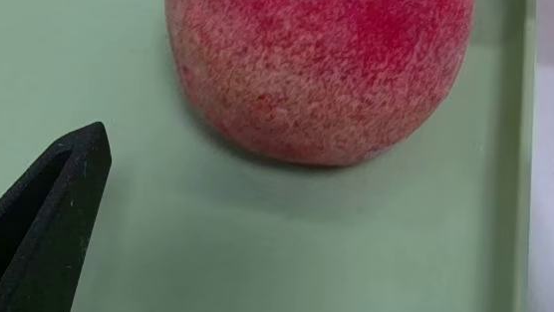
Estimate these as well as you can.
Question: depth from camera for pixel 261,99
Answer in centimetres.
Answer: 13.3 cm

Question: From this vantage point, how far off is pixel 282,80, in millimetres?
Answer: 128 mm

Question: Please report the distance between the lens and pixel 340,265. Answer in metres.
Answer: 0.153 m

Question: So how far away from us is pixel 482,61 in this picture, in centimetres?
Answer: 18.7 cm

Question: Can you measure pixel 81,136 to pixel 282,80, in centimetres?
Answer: 3.9 cm

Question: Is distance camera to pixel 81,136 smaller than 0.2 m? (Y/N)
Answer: Y

